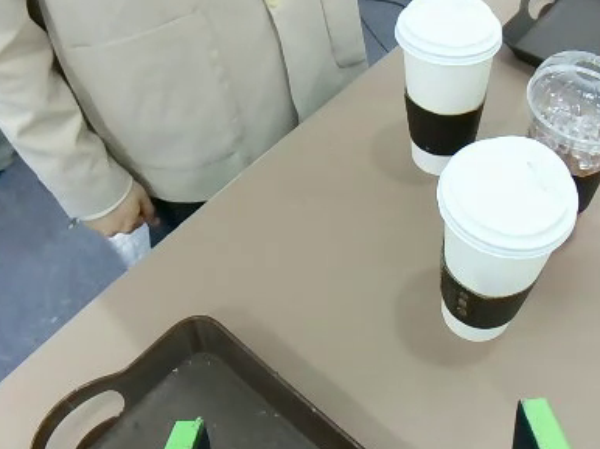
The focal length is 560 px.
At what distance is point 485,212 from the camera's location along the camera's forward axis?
323 millimetres

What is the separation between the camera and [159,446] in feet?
1.40

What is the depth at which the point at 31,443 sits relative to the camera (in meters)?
0.44

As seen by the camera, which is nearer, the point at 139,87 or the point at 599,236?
the point at 599,236

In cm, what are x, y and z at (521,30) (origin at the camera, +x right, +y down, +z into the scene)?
(28.9, -25.4, 66.8)

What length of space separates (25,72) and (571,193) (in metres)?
0.49

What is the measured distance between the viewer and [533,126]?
0.40 meters

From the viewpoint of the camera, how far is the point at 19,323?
1560mm

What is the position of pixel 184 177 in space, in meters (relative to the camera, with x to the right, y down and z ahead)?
(-0.135, -0.055, 0.650)

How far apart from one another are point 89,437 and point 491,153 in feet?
1.26

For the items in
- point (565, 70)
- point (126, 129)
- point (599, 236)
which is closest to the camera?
point (565, 70)

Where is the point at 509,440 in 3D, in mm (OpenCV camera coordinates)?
(164, 166, 396)

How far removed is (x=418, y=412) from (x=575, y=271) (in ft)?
0.65

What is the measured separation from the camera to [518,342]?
0.44 metres

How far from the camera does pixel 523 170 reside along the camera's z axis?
33.6cm

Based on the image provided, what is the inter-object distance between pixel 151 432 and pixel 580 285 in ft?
1.30

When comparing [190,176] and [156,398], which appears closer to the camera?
[156,398]

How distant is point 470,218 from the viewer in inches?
12.80

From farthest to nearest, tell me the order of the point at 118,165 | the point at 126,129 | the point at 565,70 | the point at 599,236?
1. the point at 118,165
2. the point at 126,129
3. the point at 599,236
4. the point at 565,70

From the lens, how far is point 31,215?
1.82 meters

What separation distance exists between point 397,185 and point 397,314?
5.61 inches

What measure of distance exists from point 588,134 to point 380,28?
6.626 feet
